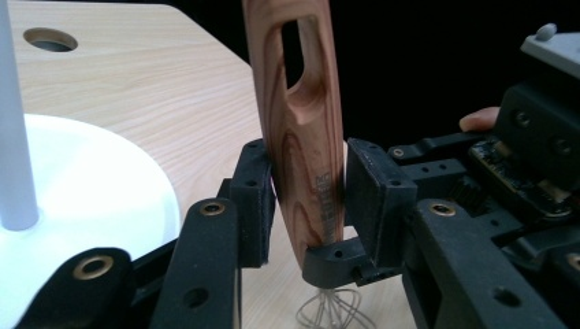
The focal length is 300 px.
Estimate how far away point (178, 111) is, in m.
0.359
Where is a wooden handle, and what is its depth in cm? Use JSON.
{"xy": [301, 119], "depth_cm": 8.6}
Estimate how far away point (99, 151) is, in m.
0.261
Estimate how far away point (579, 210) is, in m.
0.126
